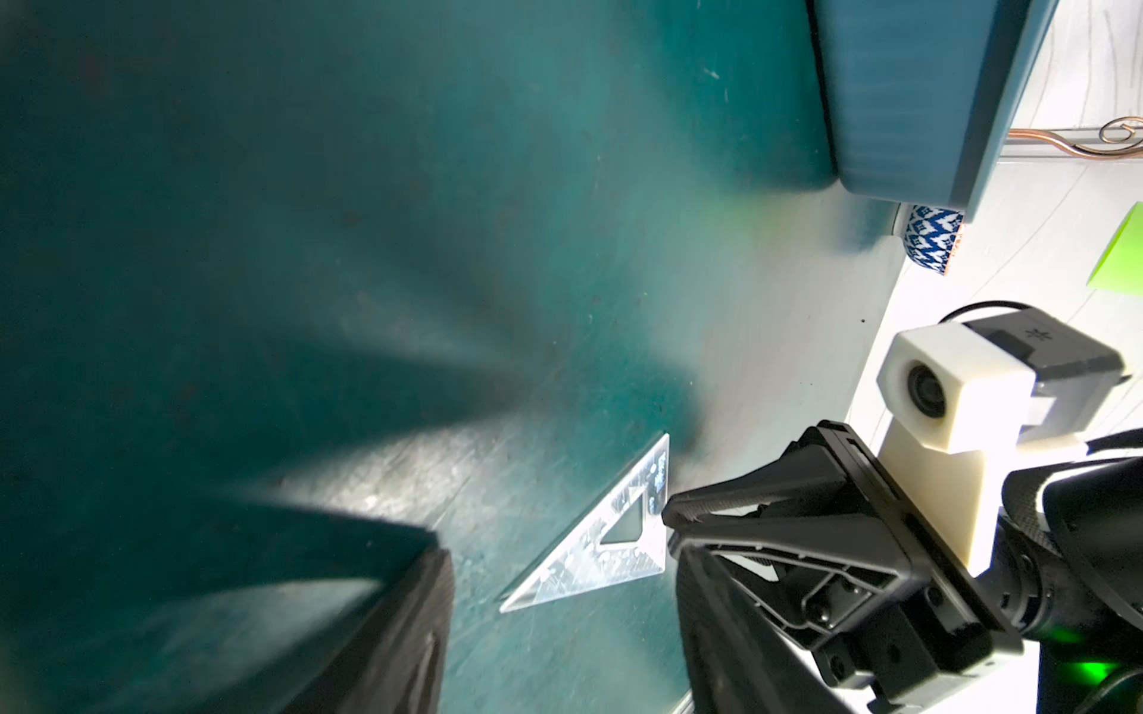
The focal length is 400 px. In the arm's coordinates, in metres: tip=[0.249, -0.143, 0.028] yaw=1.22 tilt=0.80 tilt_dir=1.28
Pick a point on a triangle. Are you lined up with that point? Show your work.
Triangle: at (585, 563)
Spot straight below the gripper: (511, 521)
Gap right in the image ≈ 0.031 m
Gap up in the image ≈ -0.044 m
Image right, in the arm's axes = (cos(yaw), sin(yaw)) = (cos(1.22), sin(1.22)) = (0.344, 0.939)
Image up, in the arm's axes = (-sin(yaw), cos(yaw)) = (-0.939, 0.344)
Move = gap right · image right + gap up · image up = 0.031 · (0.344, 0.939) + (-0.044) · (-0.939, 0.344) = (0.052, 0.014) m
Goal = tip + move = (0.249, -0.143) + (0.052, 0.014) = (0.301, -0.129) m
Distance to move = √(0.052² + 0.014²) = 0.054 m
Lined up (within 0.02 m)? 0.054 ≥ 0.02, so no
